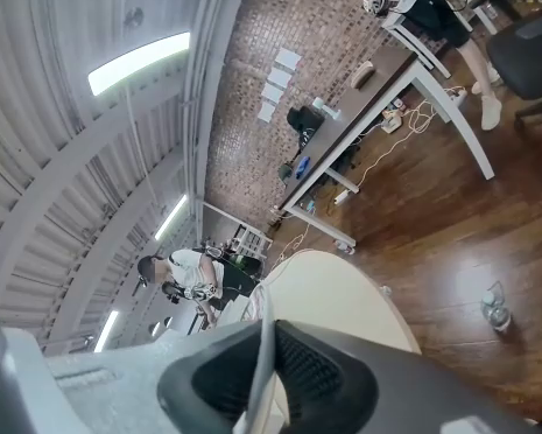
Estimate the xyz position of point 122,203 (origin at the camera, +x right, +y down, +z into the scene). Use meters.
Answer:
(-2.428, -0.277, 2.409)

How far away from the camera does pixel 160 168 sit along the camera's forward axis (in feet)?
9.651

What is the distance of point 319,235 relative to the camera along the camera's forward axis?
214.5 centimetres

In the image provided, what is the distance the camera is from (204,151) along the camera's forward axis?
355.0 cm

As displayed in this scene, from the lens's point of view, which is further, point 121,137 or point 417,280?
point 121,137

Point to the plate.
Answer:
[262, 378]

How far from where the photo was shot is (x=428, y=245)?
76.3 centimetres

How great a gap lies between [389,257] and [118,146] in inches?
123.65

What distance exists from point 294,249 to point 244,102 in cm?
242.3

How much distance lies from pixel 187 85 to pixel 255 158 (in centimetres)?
169.3

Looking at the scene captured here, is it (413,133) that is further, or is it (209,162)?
(209,162)

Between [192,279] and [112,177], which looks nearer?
[192,279]

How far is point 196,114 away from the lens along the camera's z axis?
2729mm

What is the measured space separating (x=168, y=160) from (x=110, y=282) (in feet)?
9.072

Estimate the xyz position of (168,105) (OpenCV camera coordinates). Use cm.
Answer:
(-162.3, -181.9, 238.5)

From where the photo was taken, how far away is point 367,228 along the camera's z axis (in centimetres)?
134.4

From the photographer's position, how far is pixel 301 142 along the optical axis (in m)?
2.258

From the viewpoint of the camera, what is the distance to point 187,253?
1.393 meters
